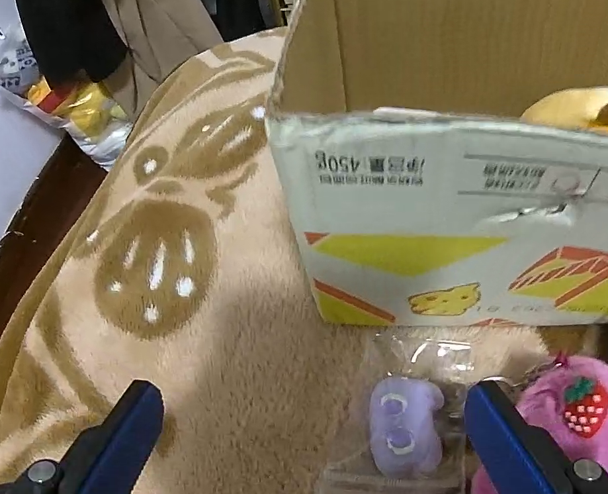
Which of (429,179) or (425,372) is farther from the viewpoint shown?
(425,372)

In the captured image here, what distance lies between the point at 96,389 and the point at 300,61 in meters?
0.193

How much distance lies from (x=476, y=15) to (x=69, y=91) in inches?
34.10

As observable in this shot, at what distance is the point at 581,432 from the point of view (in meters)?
0.095

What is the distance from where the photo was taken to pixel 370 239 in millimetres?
118

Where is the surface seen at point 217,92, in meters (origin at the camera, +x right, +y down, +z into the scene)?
(-0.074, -0.133, 0.328)

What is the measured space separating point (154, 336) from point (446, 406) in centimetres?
15.2

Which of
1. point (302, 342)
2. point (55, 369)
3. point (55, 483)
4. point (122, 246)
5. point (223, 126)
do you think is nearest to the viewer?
point (55, 483)

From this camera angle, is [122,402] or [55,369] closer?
[122,402]

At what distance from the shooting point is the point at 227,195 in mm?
250

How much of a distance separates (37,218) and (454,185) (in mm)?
1109

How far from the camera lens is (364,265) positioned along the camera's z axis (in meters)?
0.131

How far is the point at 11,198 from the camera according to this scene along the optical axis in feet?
2.758

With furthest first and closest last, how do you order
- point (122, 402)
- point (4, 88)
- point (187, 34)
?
point (187, 34) > point (4, 88) > point (122, 402)

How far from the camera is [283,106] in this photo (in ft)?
0.325

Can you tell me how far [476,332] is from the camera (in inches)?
6.48

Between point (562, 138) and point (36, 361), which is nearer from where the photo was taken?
point (562, 138)

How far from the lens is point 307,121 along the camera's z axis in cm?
8.6

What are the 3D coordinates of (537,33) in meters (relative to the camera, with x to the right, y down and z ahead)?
(0.126, -0.119, 0.175)

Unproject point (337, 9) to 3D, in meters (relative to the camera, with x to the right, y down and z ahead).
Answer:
(0.016, -0.124, 0.187)

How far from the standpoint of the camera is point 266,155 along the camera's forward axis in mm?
260

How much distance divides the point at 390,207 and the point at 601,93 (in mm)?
156

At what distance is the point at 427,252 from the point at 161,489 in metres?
0.159
